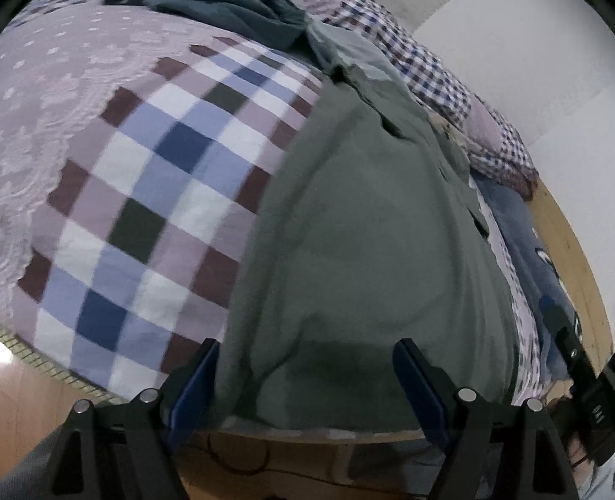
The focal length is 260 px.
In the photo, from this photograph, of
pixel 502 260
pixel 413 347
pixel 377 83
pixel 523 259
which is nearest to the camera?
pixel 413 347

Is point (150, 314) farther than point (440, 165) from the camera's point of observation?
No

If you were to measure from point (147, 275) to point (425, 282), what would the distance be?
0.18 m

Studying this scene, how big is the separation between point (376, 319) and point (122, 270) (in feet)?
0.46

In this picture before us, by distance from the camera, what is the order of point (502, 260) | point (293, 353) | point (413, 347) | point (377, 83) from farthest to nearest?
point (502, 260) → point (377, 83) → point (293, 353) → point (413, 347)

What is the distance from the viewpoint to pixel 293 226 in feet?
0.43

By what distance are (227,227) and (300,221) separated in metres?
0.04

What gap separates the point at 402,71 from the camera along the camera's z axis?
2.339ft

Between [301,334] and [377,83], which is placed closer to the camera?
[301,334]

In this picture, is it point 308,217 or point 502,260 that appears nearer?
point 308,217

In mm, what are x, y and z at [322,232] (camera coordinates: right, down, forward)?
(8, -10, 143)

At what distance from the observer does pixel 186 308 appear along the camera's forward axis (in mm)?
115

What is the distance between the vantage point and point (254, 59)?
7.03 inches

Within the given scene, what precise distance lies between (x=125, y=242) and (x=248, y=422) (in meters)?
0.12

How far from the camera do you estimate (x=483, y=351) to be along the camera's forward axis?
0.21m

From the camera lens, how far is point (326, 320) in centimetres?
13.0

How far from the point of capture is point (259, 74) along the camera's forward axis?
169mm

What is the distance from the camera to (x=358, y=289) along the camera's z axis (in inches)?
5.75

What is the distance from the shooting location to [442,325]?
0.18 metres

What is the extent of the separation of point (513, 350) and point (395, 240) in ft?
1.04

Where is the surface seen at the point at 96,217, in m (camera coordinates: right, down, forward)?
(-0.099, -0.018, 0.091)

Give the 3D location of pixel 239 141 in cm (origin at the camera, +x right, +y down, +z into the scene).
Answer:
(-3.7, -6.0, 13.1)

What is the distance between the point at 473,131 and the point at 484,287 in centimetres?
92.4
